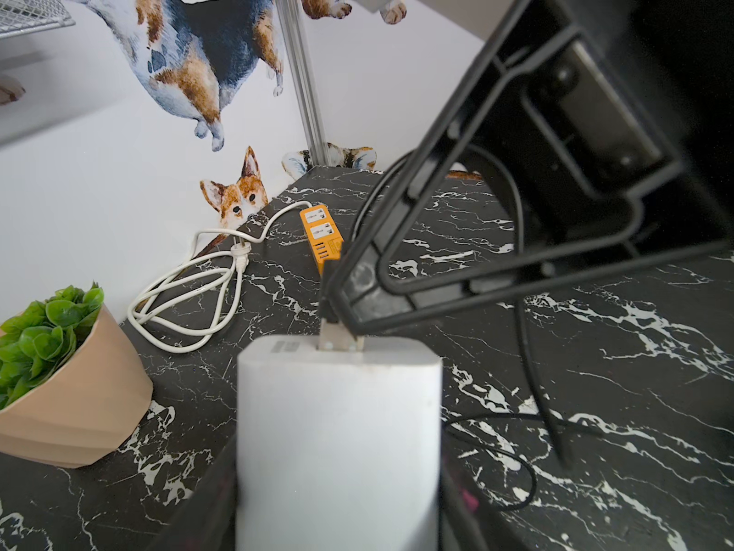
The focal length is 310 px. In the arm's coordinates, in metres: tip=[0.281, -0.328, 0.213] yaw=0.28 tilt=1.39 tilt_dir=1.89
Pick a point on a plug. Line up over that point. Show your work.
Plug: at (333, 335)
Where the gripper would land: (338, 443)
Gap right in the picture ≈ 0.006 m
Gap up in the picture ≈ 0.006 m
Picture right, in the arm's axes = (cos(yaw), sin(yaw)) = (cos(0.28), sin(0.28)) = (0.961, 0.276)
Picture up, in the arm's axes = (-sin(yaw), cos(yaw)) = (-0.276, 0.961)
Move = gap right × picture right + gap up × picture up = 0.006 × (0.961, 0.276) + 0.006 × (-0.276, 0.961) = (0.004, 0.007) m
New position = tip + move = (0.281, -0.328) + (0.004, 0.007) = (0.285, -0.321) m
Length of the move = √(0.004² + 0.007²) = 0.008 m
Lined up before the move (within 0.02 m)? 0.008 < 0.02, so yes
